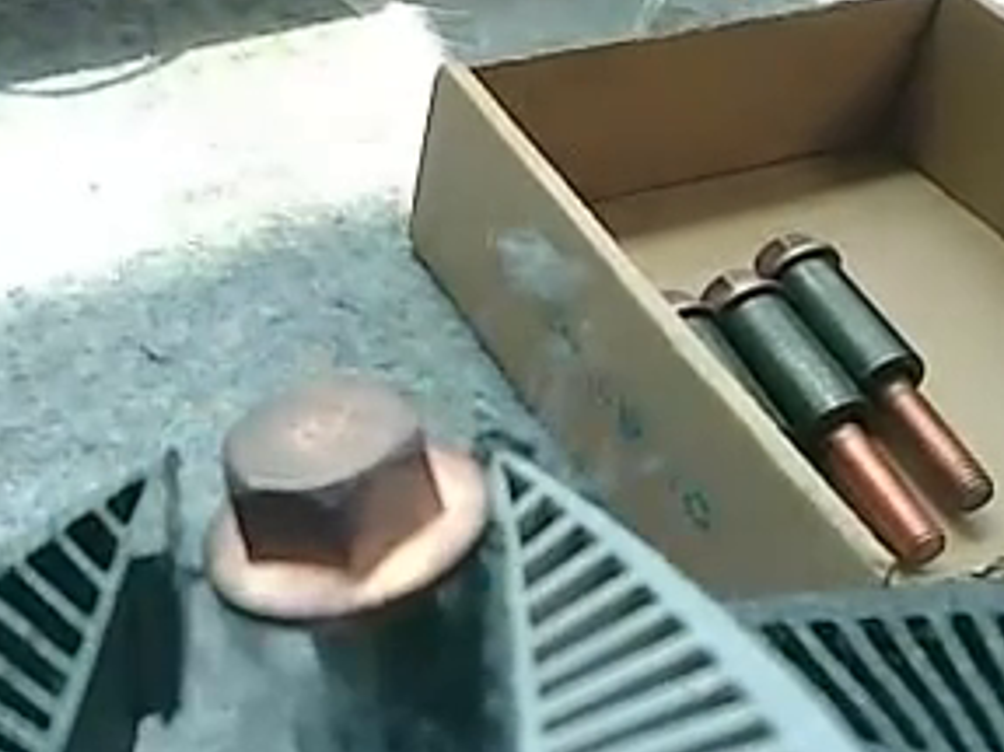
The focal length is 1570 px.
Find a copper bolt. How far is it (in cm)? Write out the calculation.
Pixel: (355, 515)
Opposite edges: (229, 498), (484, 498)
Size in pixels = 484 - 229 = 255 px
Physical size ≈ 1.8 cm
Depth = focal length × physical size / size in pixels = 1570 × 1.8 / 255 = 11.1 cm
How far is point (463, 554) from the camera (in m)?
0.11
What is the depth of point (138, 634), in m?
0.12
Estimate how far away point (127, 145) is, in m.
0.39
